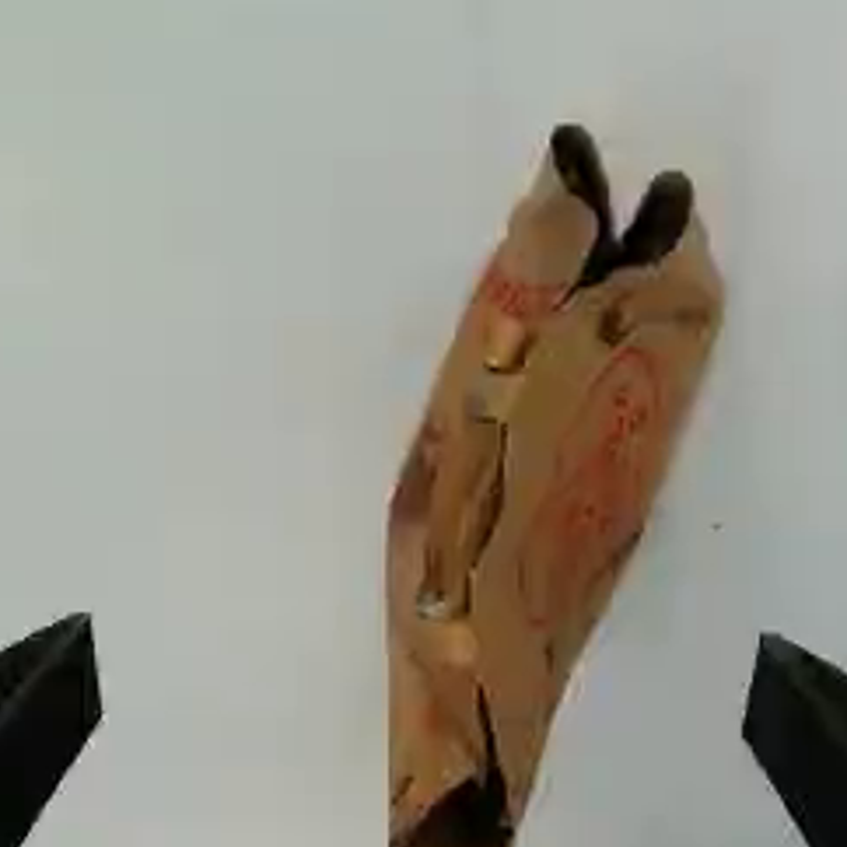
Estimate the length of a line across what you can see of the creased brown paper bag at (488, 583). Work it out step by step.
True span: about 30.5 cm
Endpoints: (388, 844), (623, 234)
Span in the image = sqrt((623 - 388)^2 + (844 - 234)^2) = 654 px
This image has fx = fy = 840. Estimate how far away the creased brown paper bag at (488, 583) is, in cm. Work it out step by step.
Depth = focal length * true span / span in the image = 840 * 30.5 / 654 = 39.2 cm
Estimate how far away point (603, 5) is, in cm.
65.4
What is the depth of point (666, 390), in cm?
58.4
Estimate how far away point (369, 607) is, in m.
0.751
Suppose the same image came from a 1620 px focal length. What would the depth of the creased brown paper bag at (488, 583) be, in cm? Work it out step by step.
Depth = focal length * true span / span in the image = 1620 * 30.5 / 654 = 75.6 cm
